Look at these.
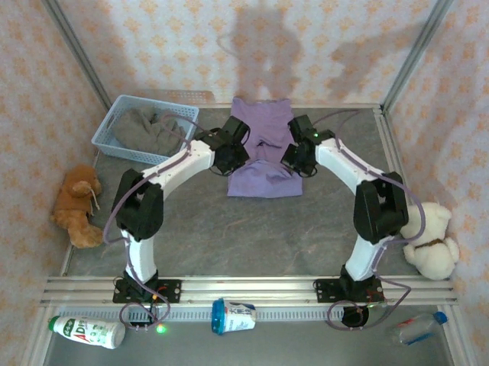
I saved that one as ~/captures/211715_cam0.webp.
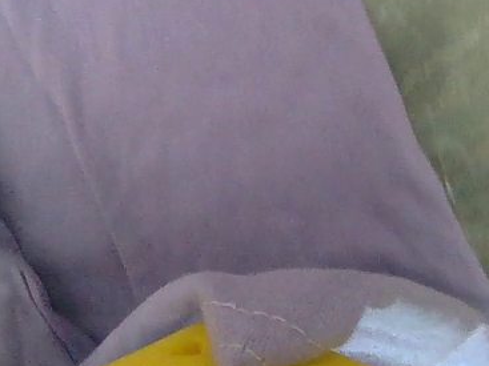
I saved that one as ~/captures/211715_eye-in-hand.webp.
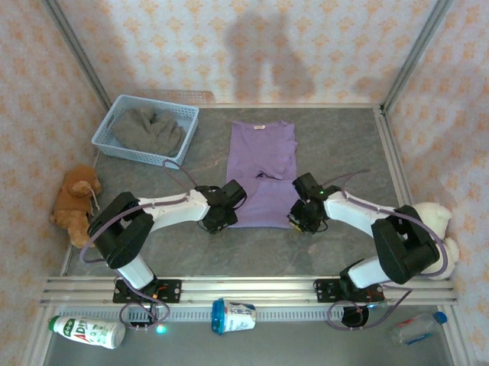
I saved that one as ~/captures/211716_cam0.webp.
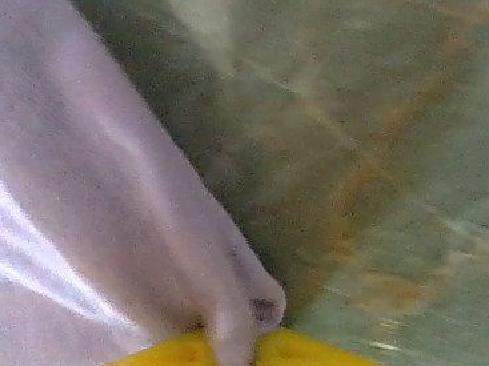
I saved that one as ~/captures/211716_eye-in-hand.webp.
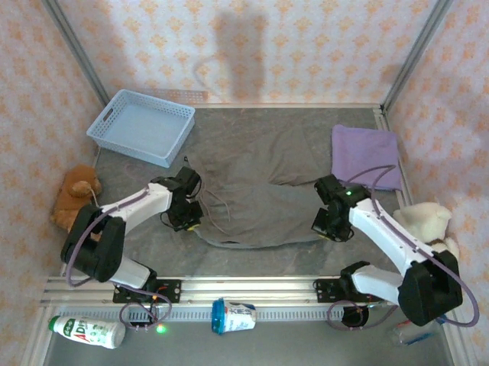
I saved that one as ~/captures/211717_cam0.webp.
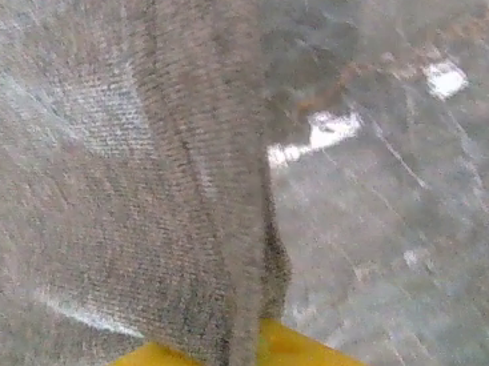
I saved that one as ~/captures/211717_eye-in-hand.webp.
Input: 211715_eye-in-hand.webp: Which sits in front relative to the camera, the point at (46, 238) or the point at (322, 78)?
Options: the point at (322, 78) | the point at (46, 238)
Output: the point at (322, 78)
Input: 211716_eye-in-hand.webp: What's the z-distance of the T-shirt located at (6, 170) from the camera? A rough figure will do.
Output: 3 in.
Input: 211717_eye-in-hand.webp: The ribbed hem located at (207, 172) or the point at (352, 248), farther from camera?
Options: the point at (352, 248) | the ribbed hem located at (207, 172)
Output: the point at (352, 248)
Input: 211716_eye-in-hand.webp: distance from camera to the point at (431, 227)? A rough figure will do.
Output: 3 in.
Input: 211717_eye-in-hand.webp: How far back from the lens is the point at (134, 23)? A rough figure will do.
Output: 4 in.
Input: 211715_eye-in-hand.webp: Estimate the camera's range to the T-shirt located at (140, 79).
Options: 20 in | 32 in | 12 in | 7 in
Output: 7 in
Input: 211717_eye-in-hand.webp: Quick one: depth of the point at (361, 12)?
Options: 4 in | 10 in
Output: 4 in
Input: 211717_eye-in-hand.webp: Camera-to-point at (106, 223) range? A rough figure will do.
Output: 5 in.
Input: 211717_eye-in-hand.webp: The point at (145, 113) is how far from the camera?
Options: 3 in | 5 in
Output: 5 in
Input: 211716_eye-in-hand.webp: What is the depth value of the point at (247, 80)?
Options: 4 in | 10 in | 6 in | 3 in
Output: 3 in
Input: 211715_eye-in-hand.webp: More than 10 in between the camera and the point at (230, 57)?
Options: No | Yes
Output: No
